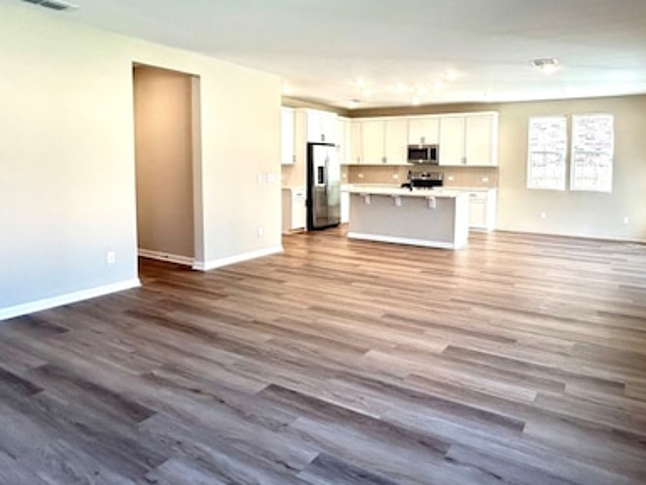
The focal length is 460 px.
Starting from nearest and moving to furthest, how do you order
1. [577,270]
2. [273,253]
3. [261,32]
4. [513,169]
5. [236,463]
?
1. [236,463]
2. [261,32]
3. [577,270]
4. [273,253]
5. [513,169]

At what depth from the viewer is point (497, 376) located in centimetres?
290

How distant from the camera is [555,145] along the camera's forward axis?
7.87 metres

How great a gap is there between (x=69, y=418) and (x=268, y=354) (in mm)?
1164

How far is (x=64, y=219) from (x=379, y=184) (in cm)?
683

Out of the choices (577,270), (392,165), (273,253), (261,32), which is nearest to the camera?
(261,32)

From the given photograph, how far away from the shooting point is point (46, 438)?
2557 millimetres

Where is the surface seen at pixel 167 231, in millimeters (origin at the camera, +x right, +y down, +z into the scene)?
(-2004, -195, 6452)

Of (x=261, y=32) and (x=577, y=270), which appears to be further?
(x=577, y=270)

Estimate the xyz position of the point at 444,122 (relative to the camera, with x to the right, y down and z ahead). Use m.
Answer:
(2.51, -2.46, 8.81)

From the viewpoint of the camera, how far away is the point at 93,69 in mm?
4507

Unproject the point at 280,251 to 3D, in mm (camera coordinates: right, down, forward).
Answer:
(-571, 93, 6916)

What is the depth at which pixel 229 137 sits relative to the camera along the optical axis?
19.5 feet

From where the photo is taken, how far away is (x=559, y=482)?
6.40 feet

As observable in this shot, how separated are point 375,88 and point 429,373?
534 cm

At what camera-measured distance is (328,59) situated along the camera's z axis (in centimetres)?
525

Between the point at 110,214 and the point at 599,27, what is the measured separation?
16.3ft

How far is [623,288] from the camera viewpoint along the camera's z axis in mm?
4648

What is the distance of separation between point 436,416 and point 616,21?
3.43 meters

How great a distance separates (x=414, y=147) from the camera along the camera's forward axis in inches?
364

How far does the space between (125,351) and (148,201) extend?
341cm

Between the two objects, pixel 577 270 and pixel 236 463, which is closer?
pixel 236 463

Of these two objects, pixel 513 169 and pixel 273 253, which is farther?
pixel 513 169
